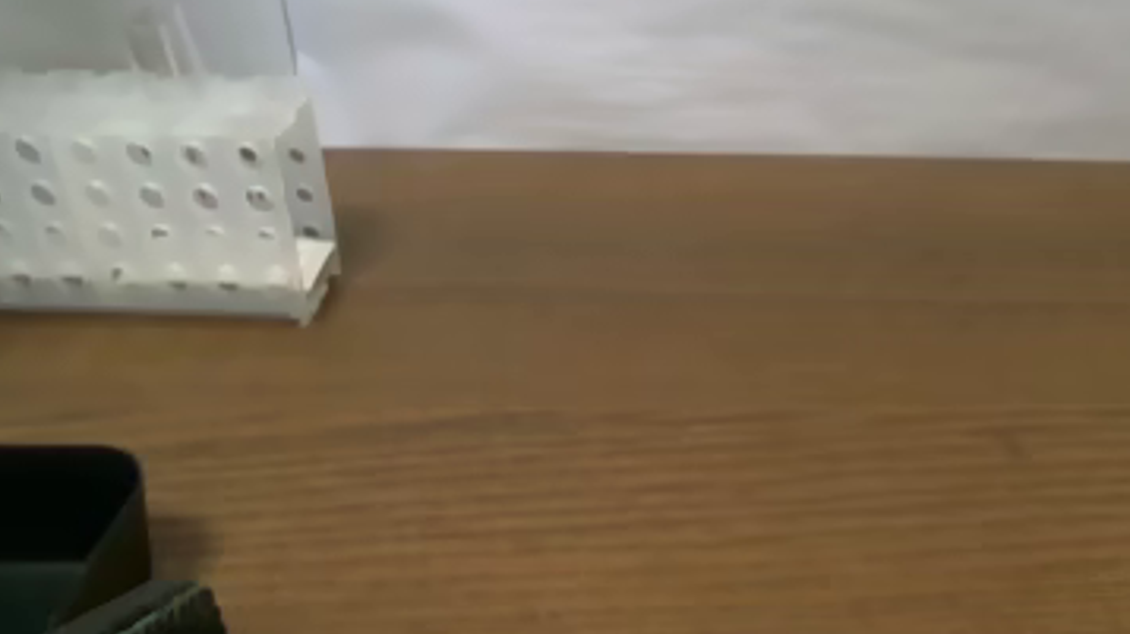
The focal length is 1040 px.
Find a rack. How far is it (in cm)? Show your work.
Pixel: (93, 212)
Edges: (80, 307), (84, 70)
Size in the image = sqrt((84 - 80)**2 + (307 - 70)**2) = 237 px
True size ~ 10.3 cm
Depth = focal length * true size / size in the image = 1040 * 10.3 / 237 = 45.2 cm
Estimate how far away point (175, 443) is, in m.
0.387
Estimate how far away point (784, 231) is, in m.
0.553
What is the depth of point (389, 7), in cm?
58.4
